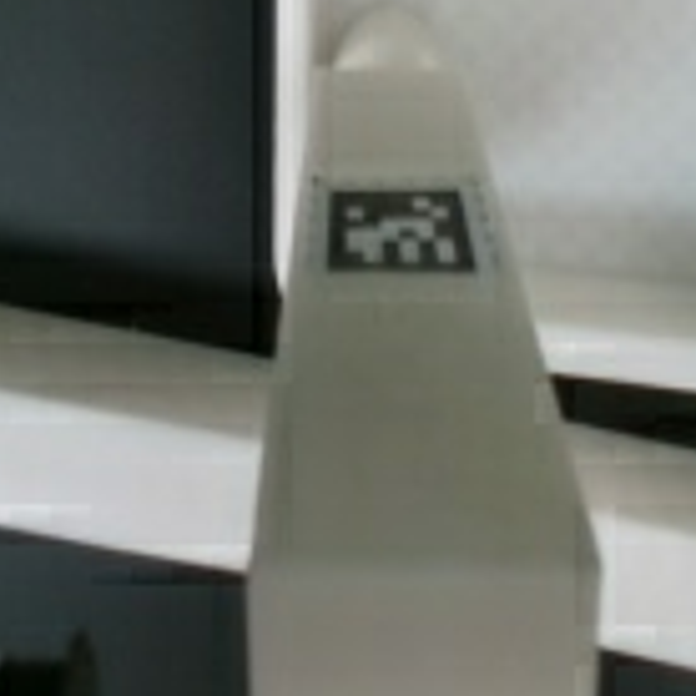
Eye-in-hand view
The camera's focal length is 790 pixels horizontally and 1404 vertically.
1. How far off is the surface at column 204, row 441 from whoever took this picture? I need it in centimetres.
The depth is 19.2 centimetres.
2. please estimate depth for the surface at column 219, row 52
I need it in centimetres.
Maybe 20.4 centimetres.
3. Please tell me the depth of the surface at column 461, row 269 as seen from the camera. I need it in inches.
The depth is 4.0 inches.
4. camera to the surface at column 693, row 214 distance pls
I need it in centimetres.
I'd estimate 20.1 centimetres.
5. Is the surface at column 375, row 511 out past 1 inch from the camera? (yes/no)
Yes.
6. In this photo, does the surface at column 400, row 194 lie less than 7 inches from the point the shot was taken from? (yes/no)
Yes.
